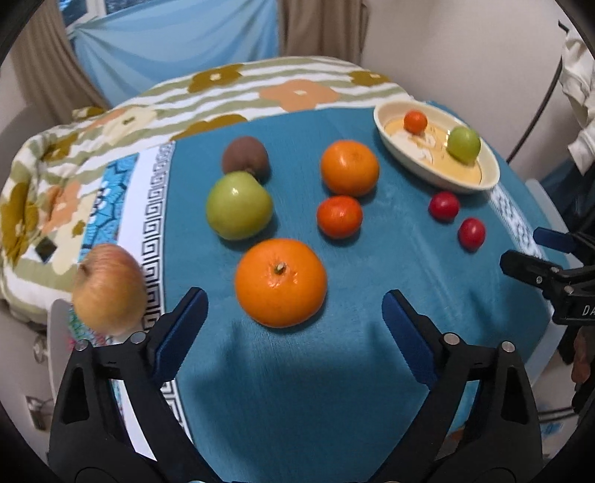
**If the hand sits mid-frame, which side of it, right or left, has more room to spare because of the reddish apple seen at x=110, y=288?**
Right

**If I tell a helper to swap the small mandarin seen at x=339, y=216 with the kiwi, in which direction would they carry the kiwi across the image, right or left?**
Right

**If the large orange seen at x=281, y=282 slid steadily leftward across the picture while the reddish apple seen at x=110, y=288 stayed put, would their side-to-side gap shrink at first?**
Yes

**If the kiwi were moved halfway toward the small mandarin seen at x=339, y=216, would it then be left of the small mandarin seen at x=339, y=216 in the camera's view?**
Yes

